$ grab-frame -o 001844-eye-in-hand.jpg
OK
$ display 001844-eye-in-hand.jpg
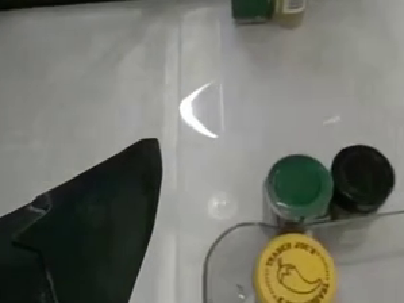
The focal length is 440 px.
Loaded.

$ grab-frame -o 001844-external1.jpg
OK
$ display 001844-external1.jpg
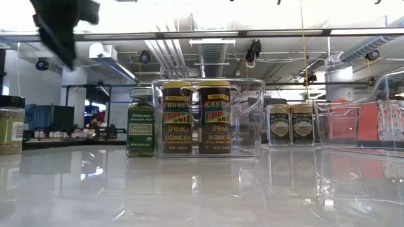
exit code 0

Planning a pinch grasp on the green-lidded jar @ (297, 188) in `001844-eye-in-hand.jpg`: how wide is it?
4.5 cm.
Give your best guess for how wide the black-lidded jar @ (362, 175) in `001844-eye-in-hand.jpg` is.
4.1 cm.
